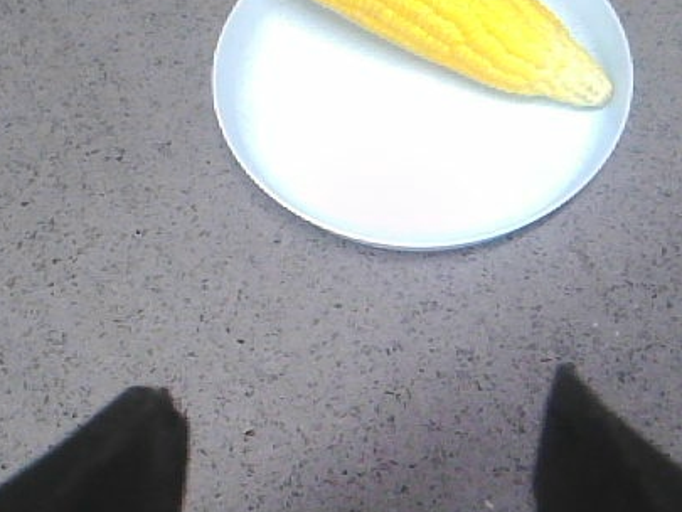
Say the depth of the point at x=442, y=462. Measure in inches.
approximately 11.9 in
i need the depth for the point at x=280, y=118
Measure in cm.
approximately 37.2 cm
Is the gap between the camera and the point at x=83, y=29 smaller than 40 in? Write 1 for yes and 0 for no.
1
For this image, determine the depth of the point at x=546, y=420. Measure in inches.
approximately 4.7 in
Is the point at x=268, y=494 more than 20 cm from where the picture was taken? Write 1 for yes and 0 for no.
1
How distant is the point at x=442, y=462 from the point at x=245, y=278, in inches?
approximately 4.3 in
